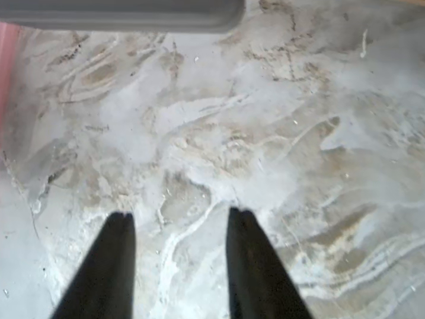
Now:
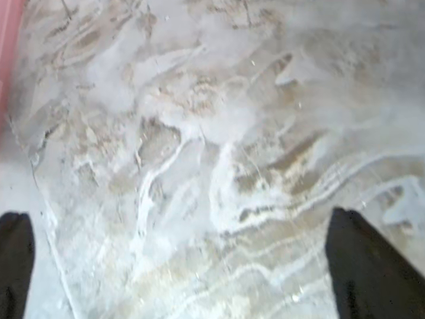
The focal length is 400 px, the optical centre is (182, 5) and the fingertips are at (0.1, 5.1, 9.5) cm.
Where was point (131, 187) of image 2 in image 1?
[152, 248]
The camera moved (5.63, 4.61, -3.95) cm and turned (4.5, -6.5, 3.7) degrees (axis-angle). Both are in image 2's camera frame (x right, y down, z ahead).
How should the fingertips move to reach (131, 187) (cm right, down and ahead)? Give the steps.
Match in image 1: (152, 248)
Lens distortion: small
Without the rotation = (152, 248) rotated by (-4.5, 6.5, -3.7) degrees = (215, 293)
Parallax in y = 293 - 187 = 106 px
Pixels from centre = 293 - 5 = 288 px
Depth = (focal length * move down - pixels from centre * move ahead) / parallax = (400 * 4.61 - 288 * (-3.95)) / 106 = (1844 - (-1137.6)) / 106 = 2981.6 / 106 = 28.1 cm
Right of the camera: about -3.5 cm
Down from the camera: about 11.9 cm
Offset = (right, down, depth) - fingertips = (-3.5, 11.9, 28.1) - (0.1, 5.1, 9.5) = (-3.6, 6.8, 18.6) cm
Is that point where the fingertips would close? no
